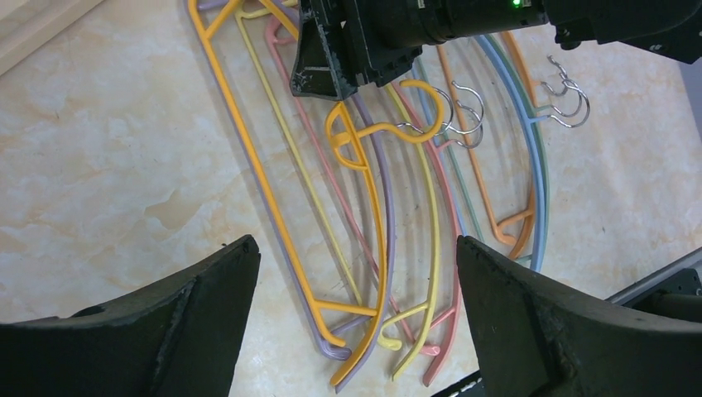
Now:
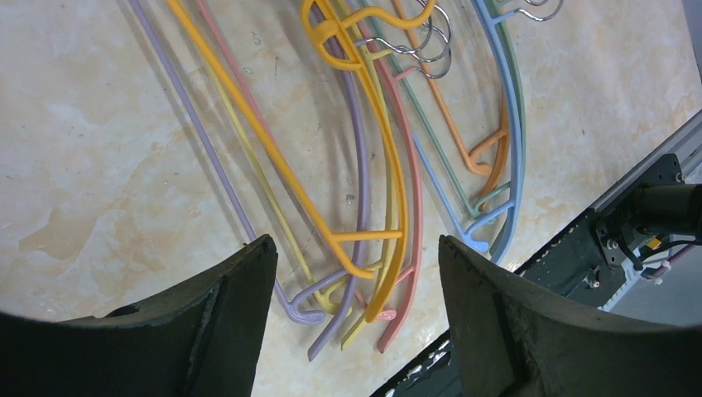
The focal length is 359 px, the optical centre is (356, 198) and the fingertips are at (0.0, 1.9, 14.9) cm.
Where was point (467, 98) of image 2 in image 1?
[501, 178]
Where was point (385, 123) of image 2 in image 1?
[428, 183]
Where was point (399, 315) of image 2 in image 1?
[442, 352]
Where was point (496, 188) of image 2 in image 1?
[518, 258]
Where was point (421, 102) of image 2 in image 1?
[463, 174]
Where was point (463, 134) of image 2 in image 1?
[494, 206]
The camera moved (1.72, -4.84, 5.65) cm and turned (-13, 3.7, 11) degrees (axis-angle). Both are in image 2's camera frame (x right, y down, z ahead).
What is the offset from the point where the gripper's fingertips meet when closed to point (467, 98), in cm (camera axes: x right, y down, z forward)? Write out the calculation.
Same point in image 1: (501, 178)
Lens distortion: small
Without the rotation = (501, 178) rotated by (13, -3.7, -11) degrees = (466, 69)
Shift in y = 69 - 98 = -29 px
Pixels from centre = 69 - 198 = -129 px
Depth = (focal length · move down - pixels from centre · move ahead) / shift = (359 · (-4.84) - (-129) · 5.65) / (-29) = (-1737.56 - (-728.85)) / (-29) = -1008.71 / (-29) = 34.8 cm
Right of the camera = (x - centre x) · depth / focal length = (467 - 356) · 34.8 / 359 = 10.8 cm
Down from the camera = (y - centre y) · depth / focal length = (98 - 198) · 34.8 / 359 = -9.7 cm
From the fingertips = (right, down, depth) - fingertips = (10.8, -9.7, 34.8) - (0.0, 1.9, 14.9) = (10.8, -11.6, 19.9) cm
Is that point where the fingertips would close? no
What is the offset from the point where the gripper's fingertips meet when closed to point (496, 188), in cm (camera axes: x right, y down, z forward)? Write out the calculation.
Same point in image 1: (518, 258)
Lens distortion: small
Without the rotation = (518, 258) rotated by (13, -3.7, -11) degrees = (491, 147)
Shift in y = 147 - 188 = -41 px
Pixels from centre = 147 - 198 = -51 px
Depth = (focal length · move down - pixels from centre · move ahead) / shift = (359 · (-4.84) - (-51) · 5.65) / (-41) = (-1737.56 - (-288.15)) / (-41) = -1449.41 / (-41) = 35.4 cm
Right of the camera = (x - centre x) · depth / focal length = (496 - 356) · 35.4 / 359 = 13.8 cm
Down from the camera = (y - centre y) · depth / focal length = (188 - 198) · 35.4 / 359 = -1.0 cm
From the fingertips = (right, down, depth) - fingertips = (13.8, -1.0, 35.4) - (0.0, 1.9, 14.9) = (13.8, -2.9, 20.5) cm
Is that point where the fingertips would close? no
